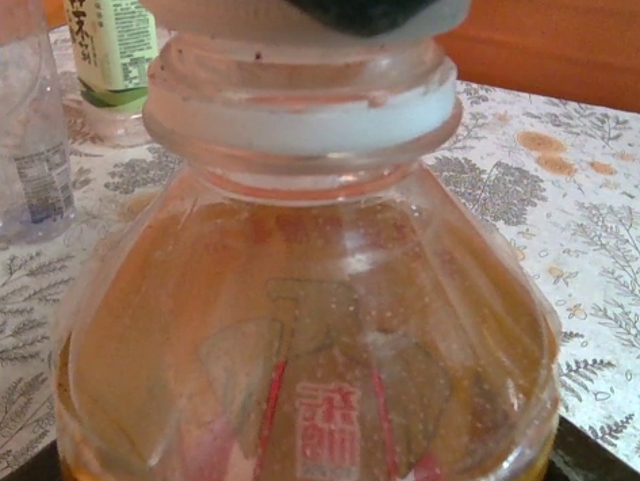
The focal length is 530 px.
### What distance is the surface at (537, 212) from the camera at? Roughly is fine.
36 centimetres or so.

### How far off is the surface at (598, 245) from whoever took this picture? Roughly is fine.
Roughly 33 centimetres.

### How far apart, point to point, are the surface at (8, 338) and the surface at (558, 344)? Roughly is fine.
About 26 centimetres.

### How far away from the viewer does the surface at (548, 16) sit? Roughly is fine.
It's about 55 centimetres away.

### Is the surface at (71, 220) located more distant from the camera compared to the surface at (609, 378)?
Yes

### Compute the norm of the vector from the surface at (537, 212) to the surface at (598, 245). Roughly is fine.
Approximately 4 centimetres.

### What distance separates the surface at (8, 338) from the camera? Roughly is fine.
It's roughly 24 centimetres from the lens.

